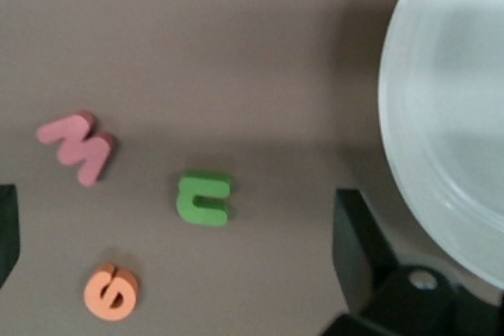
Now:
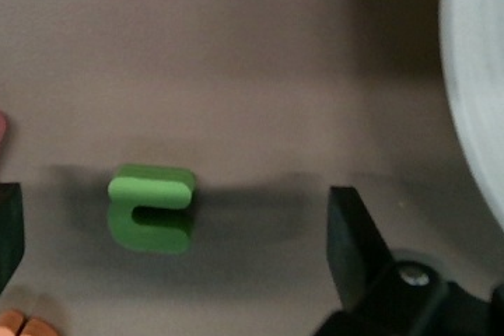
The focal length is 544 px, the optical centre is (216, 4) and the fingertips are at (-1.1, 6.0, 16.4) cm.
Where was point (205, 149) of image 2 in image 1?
[238, 159]
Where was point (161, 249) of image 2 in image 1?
[210, 223]
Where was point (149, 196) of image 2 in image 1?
[203, 188]
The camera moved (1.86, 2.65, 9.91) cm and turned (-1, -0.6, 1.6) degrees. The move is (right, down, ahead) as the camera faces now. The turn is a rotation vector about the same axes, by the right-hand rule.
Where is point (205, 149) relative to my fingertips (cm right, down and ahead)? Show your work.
In image 1: (238, 159)
Lens distortion: small
With the camera's turn undone = (238, 159) rotated by (1, 0.6, -1.6) degrees = (248, 148)
Disparity in x = 248 - 205 = 43 px
Pixels from centre = 248 - 216 = 32 px
Depth = (focal length * move right - pixels from centre * move ahead) / disparity = (544 * 1.86 - 32 * 9.91) / 43 = (1011.84 - 317.12) / 43 = 694.72 / 43 = 16.2 cm
Right of the camera = (x - centre x) * depth / focal length = (205 - 216) * 16.2 / 544 = -0.3 cm
Down from the camera = (y - centre y) * depth / focal length = (149 - 4) * 16.2 / 544 = 4.3 cm
From the fingertips = (right, down, depth) - fingertips = (-0.3, 4.3, 16.2) - (-1.1, 6.0, 16.4) = (0.8, -1.7, -0.2) cm
Between the fingers? maybe
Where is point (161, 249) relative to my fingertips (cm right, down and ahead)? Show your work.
In image 1: (210, 223)
Lens distortion: small
With the camera's turn undone = (210, 223) rotated by (1, 0.6, -1.6) degrees = (222, 212)
Disparity in x = 222 - 161 = 61 px
Pixels from centre = 222 - 216 = 6 px
Depth = (focal length * move right - pixels from centre * move ahead) / disparity = (544 * 1.86 - 6 * 9.91) / 61 = (1011.84 - 59.46) / 61 = 952.38 / 61 = 15.6 cm
Right of the camera = (x - centre x) * depth / focal length = (161 - 216) * 15.6 / 544 = -1.6 cm
Down from the camera = (y - centre y) * depth / focal length = (249 - 4) * 15.6 / 544 = 7.0 cm
From the fingertips = (right, down, depth) - fingertips = (-1.6, 7.0, 15.6) - (-1.1, 6.0, 16.4) = (-0.5, 1.0, -0.8) cm
Between the fingers? maybe
